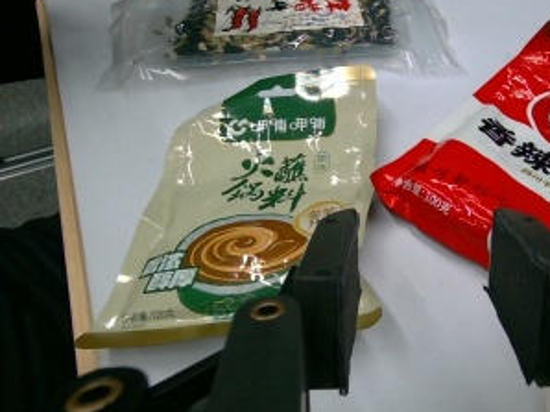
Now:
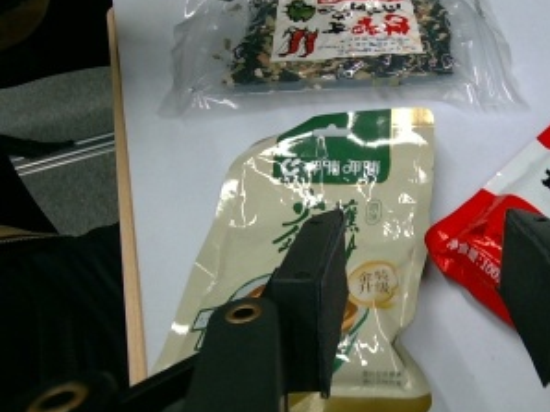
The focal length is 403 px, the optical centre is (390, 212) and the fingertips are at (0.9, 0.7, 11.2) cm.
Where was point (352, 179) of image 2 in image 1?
[299, 134]
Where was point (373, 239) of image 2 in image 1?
[322, 185]
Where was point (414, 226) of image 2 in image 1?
[360, 171]
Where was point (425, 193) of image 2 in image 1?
[370, 141]
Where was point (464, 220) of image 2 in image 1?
[408, 164]
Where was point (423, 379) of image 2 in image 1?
[376, 300]
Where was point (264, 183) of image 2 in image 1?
[212, 143]
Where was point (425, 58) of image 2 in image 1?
[366, 30]
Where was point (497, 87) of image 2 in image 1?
[435, 55]
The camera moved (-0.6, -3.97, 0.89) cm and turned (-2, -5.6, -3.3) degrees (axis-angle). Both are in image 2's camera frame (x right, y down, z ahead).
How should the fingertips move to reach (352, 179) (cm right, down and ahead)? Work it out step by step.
Match in image 1: (299, 134)
Lens distortion: small
Corrected for the turn = (299, 134) rotated by (2, 5.6, 3.3) degrees = (344, 117)
Disparity in y = 117 - 179 = -62 px
Pixels from centre = 117 - 212 = -95 px
Depth = (focal length * move down - pixels from centre * move ahead) / disparity = (403 * (-3.97) - (-95) * 0.89) / (-62) = (-1599.91 - (-84.55)) / (-62) = -1515.36 / (-62) = 24.4 cm
Right of the camera = (x - centre x) * depth / focal length = (352 - 390) * 24.4 / 403 = -2.3 cm
Down from the camera = (y - centre y) * depth / focal length = (179 - 212) * 24.4 / 403 = -2.0 cm
Offset = (right, down, depth) - fingertips = (-2.3, -2.0, 24.4) - (0.9, 0.7, 11.2) = (-3.2, -2.7, 13.2) cm
Between the fingers? no
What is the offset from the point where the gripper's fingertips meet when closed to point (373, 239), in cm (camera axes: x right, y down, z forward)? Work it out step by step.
Match in image 1: (322, 185)
Lens distortion: small
Corrected for the turn = (322, 185) rotated by (2, 5.6, 3.3) degrees = (364, 169)
Disparity in y = 169 - 239 = -70 px
Pixels from centre = 169 - 212 = -43 px
Depth = (focal length * move down - pixels from centre * move ahead) / disparity = (403 * (-3.97) - (-43) * 0.89) / (-70) = (-1599.91 - (-38.27)) / (-70) = -1561.64 / (-70) = 22.3 cm
Right of the camera = (x - centre x) * depth / focal length = (373 - 390) * 22.3 / 403 = -0.9 cm
Down from the camera = (y - centre y) * depth / focal length = (239 - 212) * 22.3 / 403 = 1.5 cm
Offset = (right, down, depth) - fingertips = (-0.9, 1.5, 22.3) - (0.9, 0.7, 11.2) = (-1.8, 0.8, 11.1) cm
Between the fingers? no
